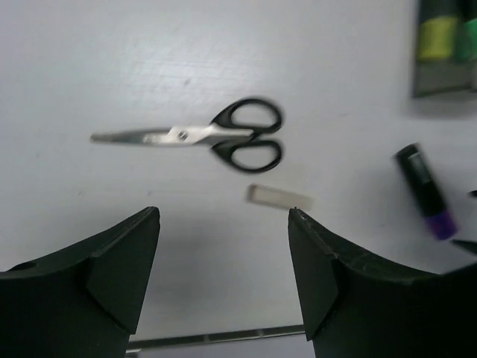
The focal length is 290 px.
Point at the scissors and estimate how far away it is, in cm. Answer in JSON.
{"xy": [227, 137], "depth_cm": 24.9}
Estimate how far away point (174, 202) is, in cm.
25.1
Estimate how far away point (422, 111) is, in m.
0.29
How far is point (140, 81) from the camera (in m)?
0.23
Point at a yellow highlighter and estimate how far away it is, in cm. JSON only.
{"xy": [437, 14], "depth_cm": 26.4}
